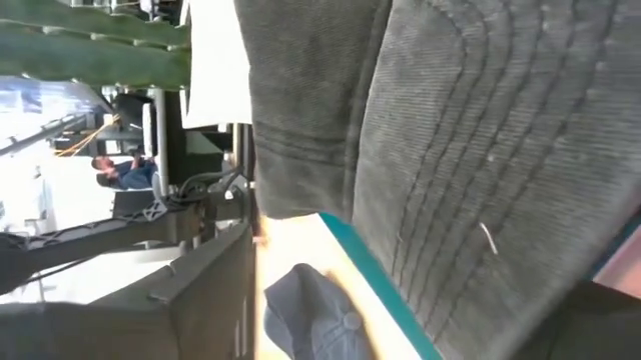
- Check if the point at x=215, y=267 is closer to camera than the point at x=295, y=300. (Y/N)
- Y
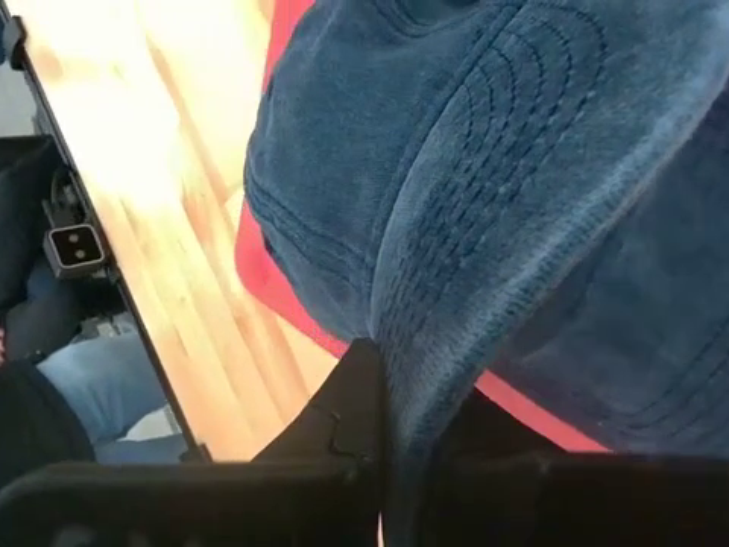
- Check if the point at x=5, y=224 is closer to camera than the point at x=728, y=38. (Y/N)
- N
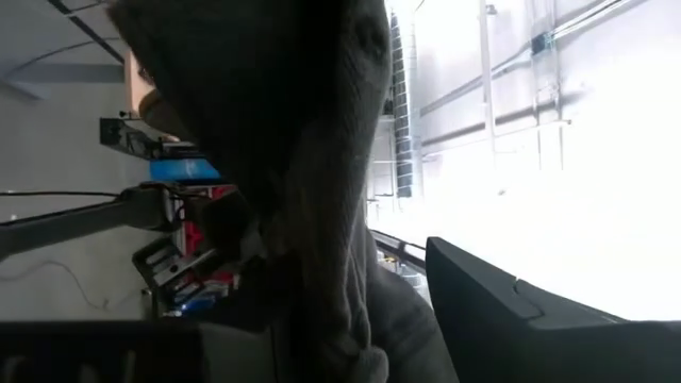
- Check if the hat at x=309, y=160 is closer to camera than the point at x=195, y=272. (Y/N)
- Y
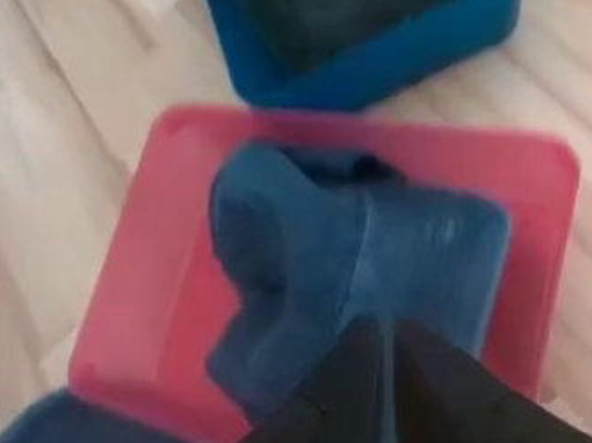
- Check if the point at x=51, y=301 is closer to camera than the point at x=529, y=308. (Y/N)
- N
